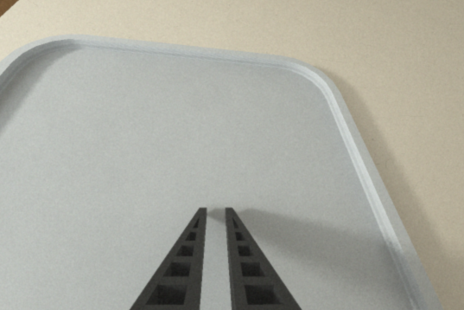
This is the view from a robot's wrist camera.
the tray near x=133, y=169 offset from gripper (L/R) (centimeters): left 5
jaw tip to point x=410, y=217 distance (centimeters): 13
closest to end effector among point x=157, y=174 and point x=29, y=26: point x=157, y=174
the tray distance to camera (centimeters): 14
